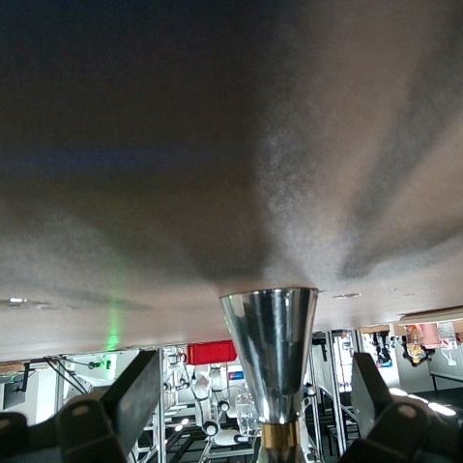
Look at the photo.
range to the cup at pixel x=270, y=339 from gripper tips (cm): 3.5
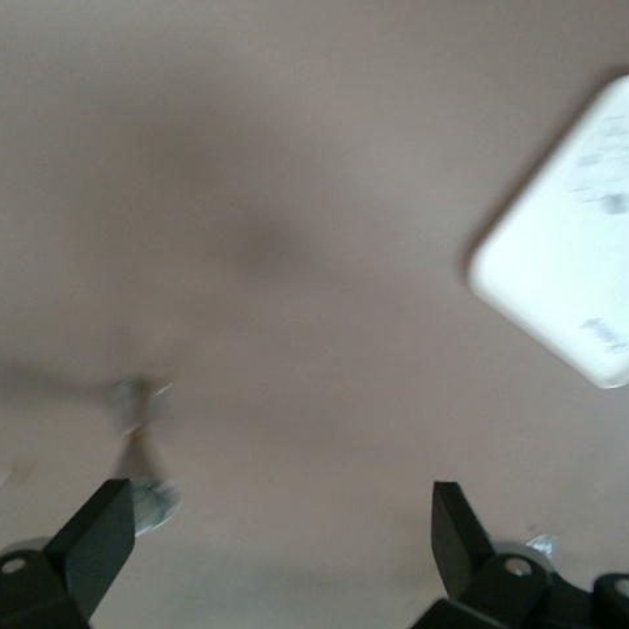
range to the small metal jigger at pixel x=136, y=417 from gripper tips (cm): 29.7
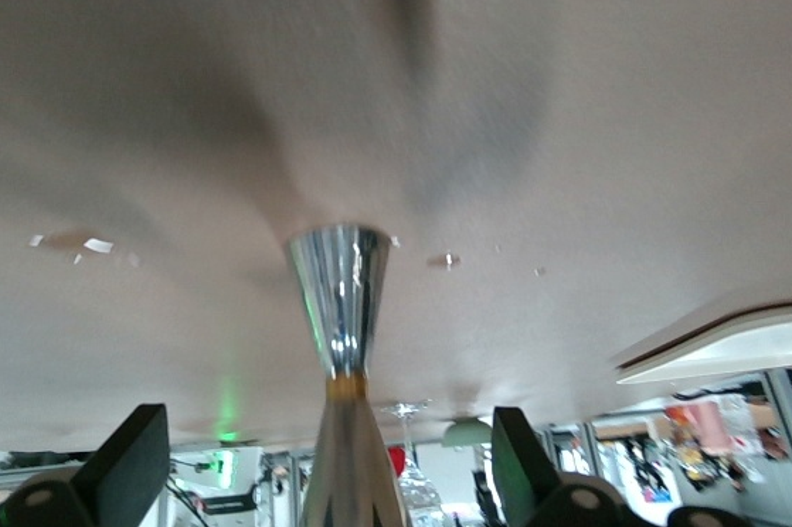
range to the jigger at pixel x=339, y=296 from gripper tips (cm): 4.8
